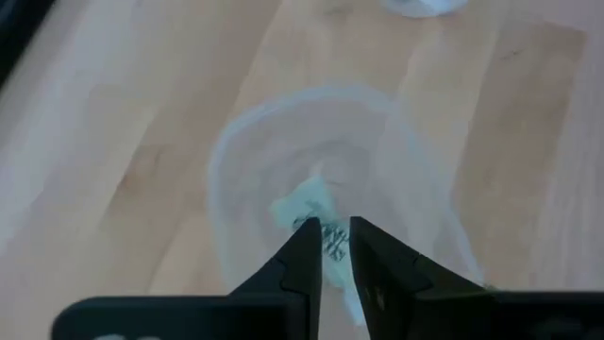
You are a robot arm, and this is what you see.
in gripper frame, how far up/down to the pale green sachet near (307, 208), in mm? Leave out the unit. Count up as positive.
-22
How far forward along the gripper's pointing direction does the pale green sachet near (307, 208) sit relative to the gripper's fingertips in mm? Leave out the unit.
58
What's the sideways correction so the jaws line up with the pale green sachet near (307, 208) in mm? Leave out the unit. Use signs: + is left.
+9
